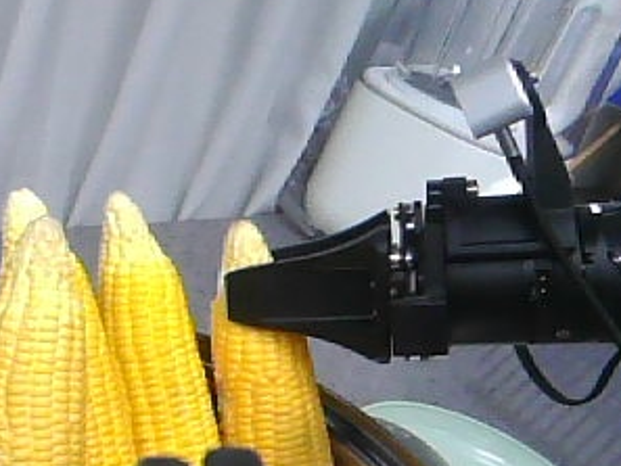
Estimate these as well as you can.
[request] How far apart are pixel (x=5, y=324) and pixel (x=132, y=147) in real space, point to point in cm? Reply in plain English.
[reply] 52.5 centimeters or so.
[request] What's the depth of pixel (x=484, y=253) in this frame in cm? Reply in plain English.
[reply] 39.3 centimeters.
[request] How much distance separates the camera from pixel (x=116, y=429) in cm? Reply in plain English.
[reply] Depth: 41.0 centimeters.
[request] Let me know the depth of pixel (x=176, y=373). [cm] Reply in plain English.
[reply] The depth is 43.9 centimeters.
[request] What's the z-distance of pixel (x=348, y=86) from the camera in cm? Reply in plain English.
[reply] It's roughly 101.6 centimeters from the lens.
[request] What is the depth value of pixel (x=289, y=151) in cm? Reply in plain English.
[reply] It's roughly 102.1 centimeters from the lens.
